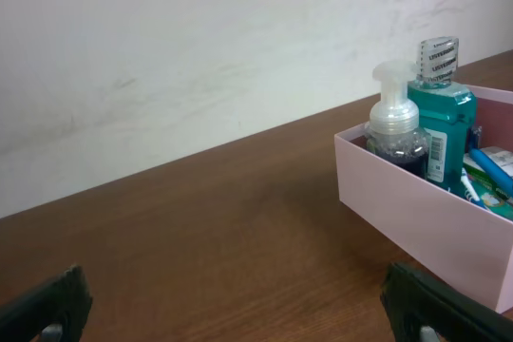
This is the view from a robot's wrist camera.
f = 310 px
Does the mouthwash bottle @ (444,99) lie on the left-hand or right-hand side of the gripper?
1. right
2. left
1
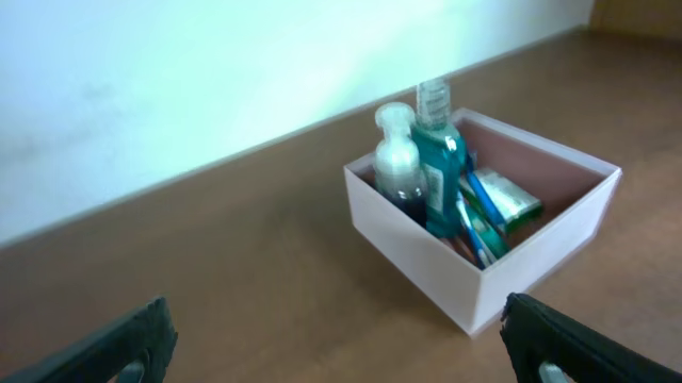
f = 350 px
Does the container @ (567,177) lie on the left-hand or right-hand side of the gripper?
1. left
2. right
2
